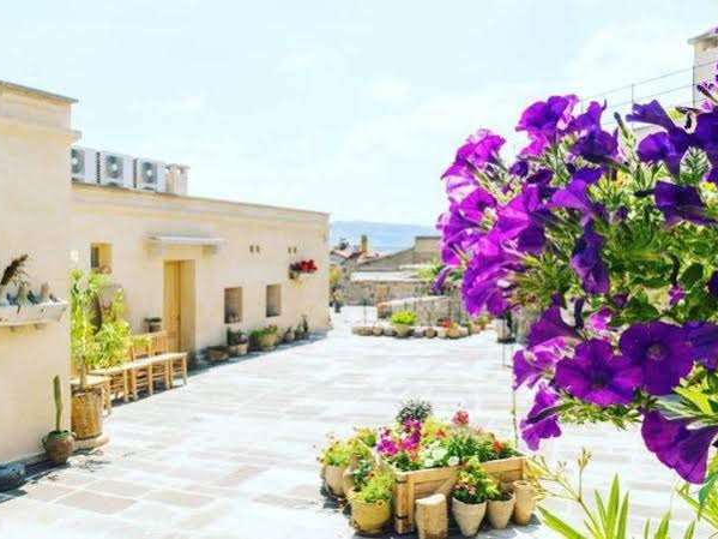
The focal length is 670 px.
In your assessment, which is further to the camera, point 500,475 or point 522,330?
point 522,330

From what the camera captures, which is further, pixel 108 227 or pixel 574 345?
pixel 108 227

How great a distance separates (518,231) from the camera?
111 cm

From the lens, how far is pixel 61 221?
28.5ft

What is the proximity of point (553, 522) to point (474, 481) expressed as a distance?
4.29 meters

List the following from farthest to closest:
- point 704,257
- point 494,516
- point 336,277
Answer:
point 336,277
point 494,516
point 704,257

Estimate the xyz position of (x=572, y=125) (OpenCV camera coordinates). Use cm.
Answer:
(39, -26, 121)

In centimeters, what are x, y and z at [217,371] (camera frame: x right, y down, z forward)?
(-318, 229, 1514)

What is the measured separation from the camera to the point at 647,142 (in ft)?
3.32

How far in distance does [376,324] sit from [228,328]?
6458mm

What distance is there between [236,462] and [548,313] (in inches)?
301

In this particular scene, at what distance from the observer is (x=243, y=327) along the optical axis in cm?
1841

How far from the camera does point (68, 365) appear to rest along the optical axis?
28.8ft

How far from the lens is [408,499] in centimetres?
597

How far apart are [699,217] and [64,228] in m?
8.89

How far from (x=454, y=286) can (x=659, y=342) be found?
37.0 inches

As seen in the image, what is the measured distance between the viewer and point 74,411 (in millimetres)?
8896

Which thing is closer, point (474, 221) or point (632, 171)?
point (632, 171)

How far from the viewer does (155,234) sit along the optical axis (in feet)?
49.6

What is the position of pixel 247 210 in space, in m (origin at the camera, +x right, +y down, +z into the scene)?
(-3.09, -1.63, 18.69)

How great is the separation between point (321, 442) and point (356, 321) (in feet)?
59.2

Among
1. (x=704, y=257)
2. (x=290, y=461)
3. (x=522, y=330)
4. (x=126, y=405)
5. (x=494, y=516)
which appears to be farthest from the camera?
(x=522, y=330)

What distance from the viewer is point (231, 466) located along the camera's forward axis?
26.5 feet
